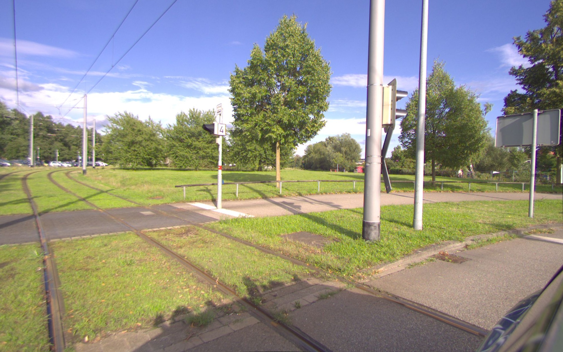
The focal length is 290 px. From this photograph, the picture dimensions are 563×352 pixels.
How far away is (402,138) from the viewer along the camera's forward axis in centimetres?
2352

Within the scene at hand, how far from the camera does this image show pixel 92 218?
788 centimetres

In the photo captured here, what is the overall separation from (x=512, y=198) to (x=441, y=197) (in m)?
3.60

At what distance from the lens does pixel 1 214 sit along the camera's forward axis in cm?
829

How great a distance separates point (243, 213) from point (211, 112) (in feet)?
129

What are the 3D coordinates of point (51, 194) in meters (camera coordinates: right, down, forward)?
(-10.03, 0.93, 12.89)

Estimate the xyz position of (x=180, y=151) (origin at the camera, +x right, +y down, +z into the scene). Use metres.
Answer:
(-13.80, -2.90, 41.47)

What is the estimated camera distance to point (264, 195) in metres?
13.7

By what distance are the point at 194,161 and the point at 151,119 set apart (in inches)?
423

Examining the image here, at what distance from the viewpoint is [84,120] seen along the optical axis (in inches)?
1302

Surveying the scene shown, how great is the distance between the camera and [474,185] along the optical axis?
22.1 metres

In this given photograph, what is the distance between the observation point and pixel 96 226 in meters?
6.91

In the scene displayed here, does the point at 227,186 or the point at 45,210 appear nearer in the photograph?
the point at 45,210

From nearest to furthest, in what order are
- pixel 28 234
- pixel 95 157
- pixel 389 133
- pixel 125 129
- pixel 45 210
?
pixel 389 133, pixel 28 234, pixel 45 210, pixel 125 129, pixel 95 157

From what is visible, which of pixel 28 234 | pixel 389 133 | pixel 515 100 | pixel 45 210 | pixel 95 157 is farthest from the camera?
pixel 95 157

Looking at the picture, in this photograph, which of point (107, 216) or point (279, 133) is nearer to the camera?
point (107, 216)

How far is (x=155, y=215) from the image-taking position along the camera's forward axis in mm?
8709

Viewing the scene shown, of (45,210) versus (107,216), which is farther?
(45,210)

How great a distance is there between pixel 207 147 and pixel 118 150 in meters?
12.3

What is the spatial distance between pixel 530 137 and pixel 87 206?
15438mm

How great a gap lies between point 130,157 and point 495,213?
4367 cm

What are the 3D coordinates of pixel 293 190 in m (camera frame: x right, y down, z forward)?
(0.80, 0.86, 14.98)

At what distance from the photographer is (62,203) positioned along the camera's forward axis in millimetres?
10775
